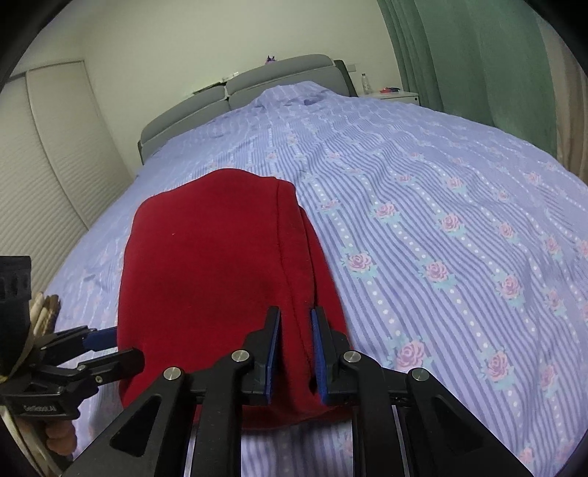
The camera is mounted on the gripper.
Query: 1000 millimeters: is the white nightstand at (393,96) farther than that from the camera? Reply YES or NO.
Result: YES
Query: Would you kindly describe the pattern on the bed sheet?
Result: It has pink roses with wavy stripes on a pale lilac background.
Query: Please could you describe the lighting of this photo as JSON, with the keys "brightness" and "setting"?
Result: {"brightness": "well lit", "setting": "indoor"}
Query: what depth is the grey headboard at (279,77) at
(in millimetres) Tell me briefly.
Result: The z-distance from the camera to the grey headboard at (279,77) is 1333 millimeters.
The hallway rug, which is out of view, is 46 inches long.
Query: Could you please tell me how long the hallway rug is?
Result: 46 inches
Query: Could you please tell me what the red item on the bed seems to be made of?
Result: It seems to be made of soft fabric.
